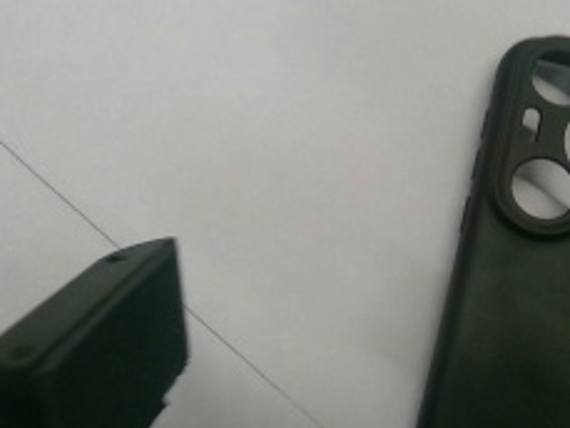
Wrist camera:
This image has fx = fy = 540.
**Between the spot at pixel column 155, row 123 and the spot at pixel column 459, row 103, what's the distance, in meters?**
0.093

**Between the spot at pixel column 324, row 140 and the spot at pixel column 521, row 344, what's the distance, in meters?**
0.081

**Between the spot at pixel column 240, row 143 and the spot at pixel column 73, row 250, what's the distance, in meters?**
0.056

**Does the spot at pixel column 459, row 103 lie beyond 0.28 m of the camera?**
no

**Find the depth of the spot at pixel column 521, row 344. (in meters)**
0.127

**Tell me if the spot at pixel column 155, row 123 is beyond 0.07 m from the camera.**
yes

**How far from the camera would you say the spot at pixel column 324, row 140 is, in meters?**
0.164

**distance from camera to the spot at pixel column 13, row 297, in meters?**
0.162

